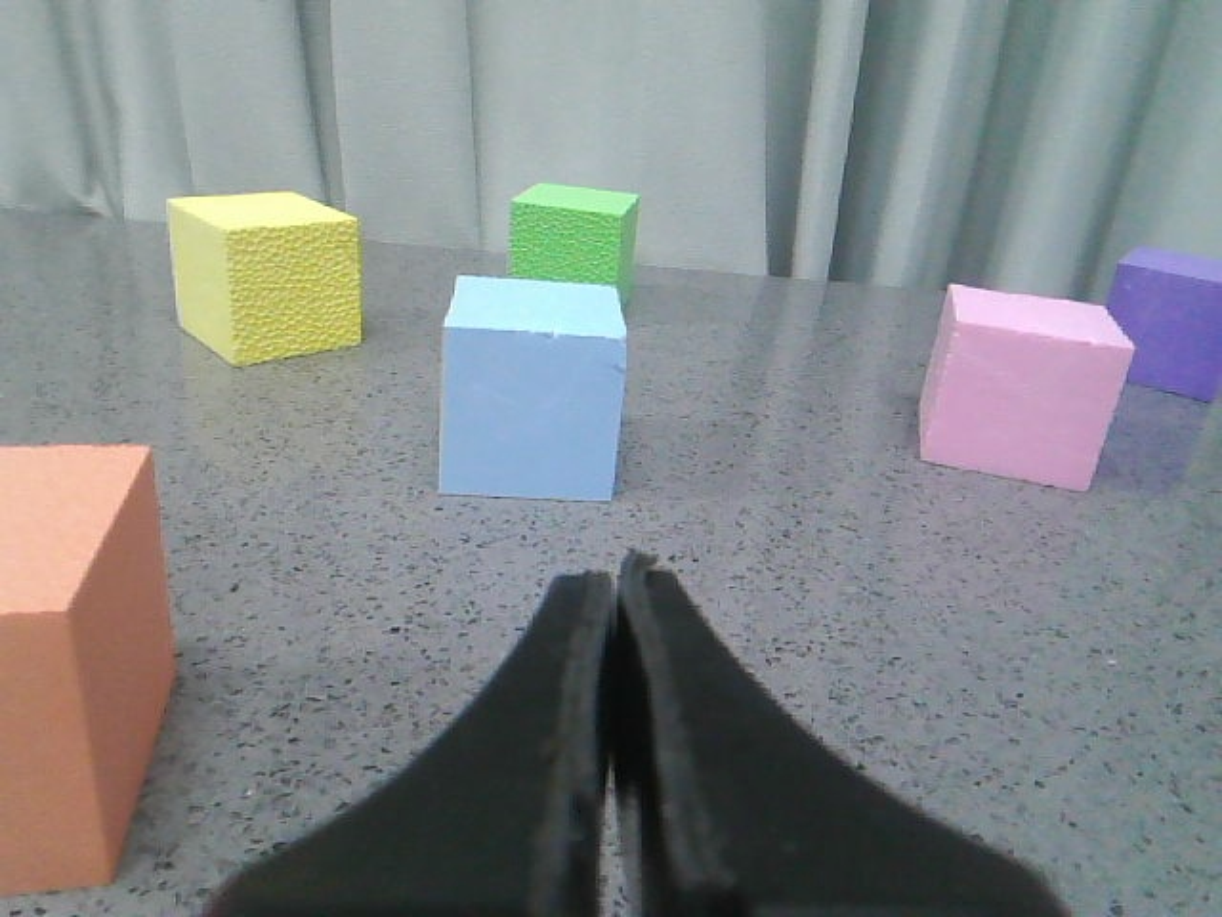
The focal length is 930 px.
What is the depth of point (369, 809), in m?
0.066
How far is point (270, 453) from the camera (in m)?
0.333
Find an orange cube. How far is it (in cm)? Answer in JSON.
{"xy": [86, 640], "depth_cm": 15.7}
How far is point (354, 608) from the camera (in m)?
0.254
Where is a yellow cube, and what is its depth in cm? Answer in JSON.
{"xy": [264, 262], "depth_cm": 39.6}
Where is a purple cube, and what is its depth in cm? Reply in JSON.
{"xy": [1165, 300], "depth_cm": 47.2}
